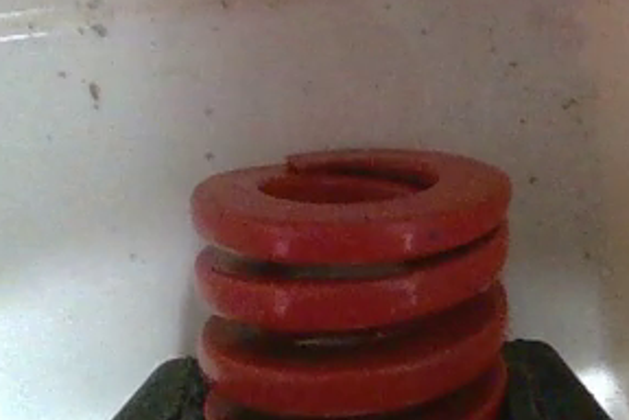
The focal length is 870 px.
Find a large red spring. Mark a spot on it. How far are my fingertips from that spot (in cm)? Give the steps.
Where the fingertips would meet: at (325, 402), depth ~ 9.6 cm
Large red spring: at (350, 362), depth ~ 7.7 cm
Forward = object depth - fingertip depth = 7.7 - 9.6 = -1.9 cm
Right of the fingertips ~ 0.2 cm
Down from the fingertips ~ -1.0 cm
Distance = sqrt(forward**2 + right**2 + down**2) = sqrt((-1.9)**2 + 0.2**2 + (-1.0)**2) = 2.2 cm
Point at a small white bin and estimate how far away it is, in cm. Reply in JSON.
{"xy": [540, 12], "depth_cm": 10.1}
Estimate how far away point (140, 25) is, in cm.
9.9
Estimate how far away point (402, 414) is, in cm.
7.8
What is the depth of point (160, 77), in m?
0.10
